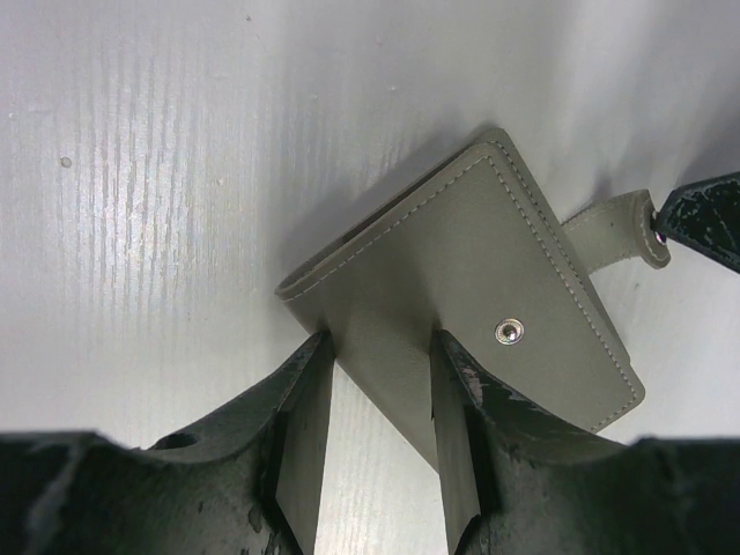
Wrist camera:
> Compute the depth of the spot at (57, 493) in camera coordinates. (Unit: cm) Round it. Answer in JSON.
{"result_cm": 3}
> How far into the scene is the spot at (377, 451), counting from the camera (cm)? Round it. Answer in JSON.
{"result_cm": 17}
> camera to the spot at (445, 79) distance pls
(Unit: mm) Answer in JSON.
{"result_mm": 140}
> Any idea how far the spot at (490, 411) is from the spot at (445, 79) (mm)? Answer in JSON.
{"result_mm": 96}
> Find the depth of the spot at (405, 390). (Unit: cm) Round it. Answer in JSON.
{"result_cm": 16}
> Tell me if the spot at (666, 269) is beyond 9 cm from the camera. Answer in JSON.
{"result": true}
